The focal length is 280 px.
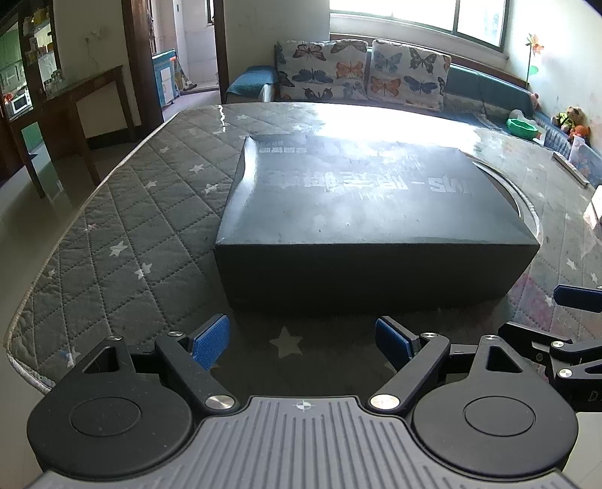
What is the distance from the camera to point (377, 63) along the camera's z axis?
1565mm

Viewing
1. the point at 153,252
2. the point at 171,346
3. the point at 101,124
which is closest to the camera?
the point at 171,346

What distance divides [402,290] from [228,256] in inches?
5.26

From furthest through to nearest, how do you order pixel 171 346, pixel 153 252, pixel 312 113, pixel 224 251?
pixel 312 113
pixel 153 252
pixel 224 251
pixel 171 346

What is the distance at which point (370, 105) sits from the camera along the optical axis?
5.282ft

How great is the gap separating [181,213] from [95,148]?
2763mm

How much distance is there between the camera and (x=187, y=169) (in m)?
0.393

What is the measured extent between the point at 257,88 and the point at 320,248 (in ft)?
4.402

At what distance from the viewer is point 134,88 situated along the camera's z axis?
5.821 feet

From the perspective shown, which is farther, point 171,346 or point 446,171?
point 446,171

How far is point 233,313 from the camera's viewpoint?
227mm

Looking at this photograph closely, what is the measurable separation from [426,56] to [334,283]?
2.101m

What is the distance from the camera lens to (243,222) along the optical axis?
7.40 inches

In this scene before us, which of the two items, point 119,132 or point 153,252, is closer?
point 153,252

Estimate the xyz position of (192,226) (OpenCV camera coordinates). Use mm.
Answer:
(-125, -30, 303)

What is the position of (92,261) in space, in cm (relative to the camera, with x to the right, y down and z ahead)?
(-24.9, 1.0, 26.5)

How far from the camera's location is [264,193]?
217 mm

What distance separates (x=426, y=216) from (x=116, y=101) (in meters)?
2.673

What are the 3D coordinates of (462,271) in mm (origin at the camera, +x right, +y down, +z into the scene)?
(130, 15, 202)

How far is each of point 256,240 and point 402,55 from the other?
2.039 m

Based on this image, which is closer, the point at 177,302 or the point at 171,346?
the point at 171,346

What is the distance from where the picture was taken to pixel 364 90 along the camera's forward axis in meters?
1.665

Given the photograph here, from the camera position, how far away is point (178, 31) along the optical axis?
9.234 ft
